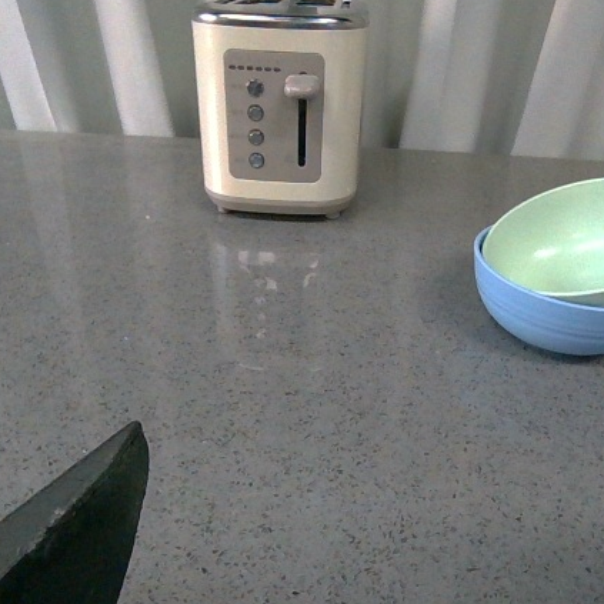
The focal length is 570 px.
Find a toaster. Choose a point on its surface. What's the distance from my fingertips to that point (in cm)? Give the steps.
Where the fingertips would meet: at (376, 444), depth ≈ 10.2 cm
Toaster: at (280, 57), depth ≈ 47.0 cm
Ahead = object depth − fingertip depth = 47.0 − 10.2 = 36.8 cm
Right of the fingertips ≈ -4.7 cm
Down from the fingertips ≈ -24.2 cm
Total distance = √(ahead² + right² + down²) = √(36.8² + (-4.7)² + (-24.2)²) = 44.3 cm
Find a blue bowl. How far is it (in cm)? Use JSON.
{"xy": [550, 323], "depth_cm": 34.7}
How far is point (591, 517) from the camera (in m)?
0.273
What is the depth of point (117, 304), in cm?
42.0
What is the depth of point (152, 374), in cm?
35.3
